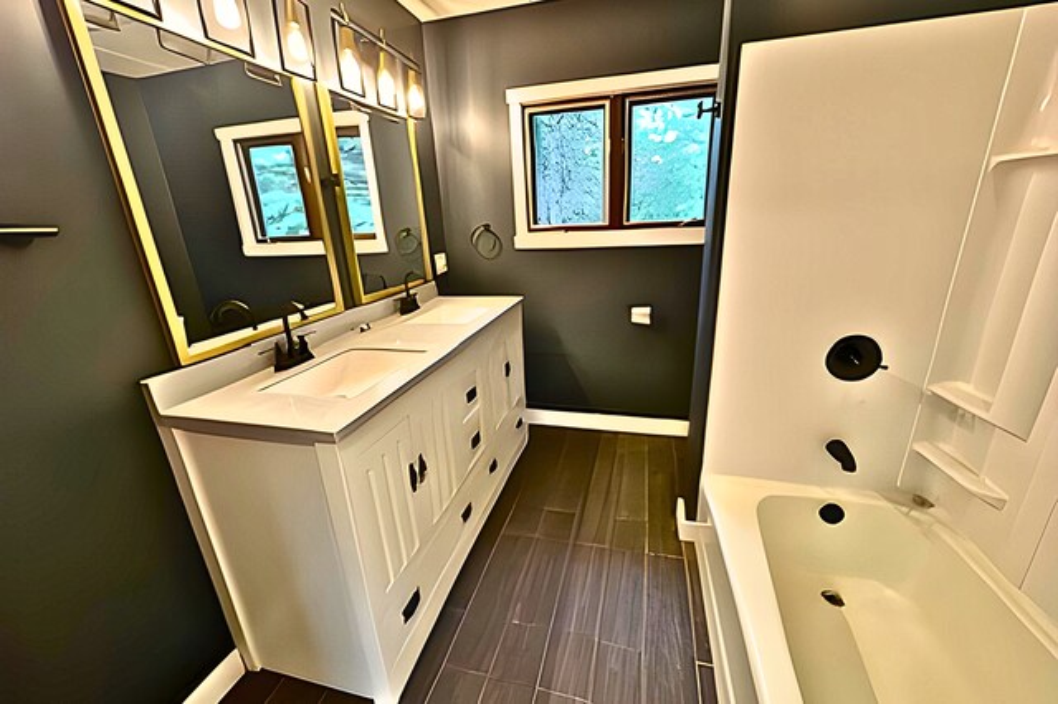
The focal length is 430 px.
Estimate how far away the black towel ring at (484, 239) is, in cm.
270.3
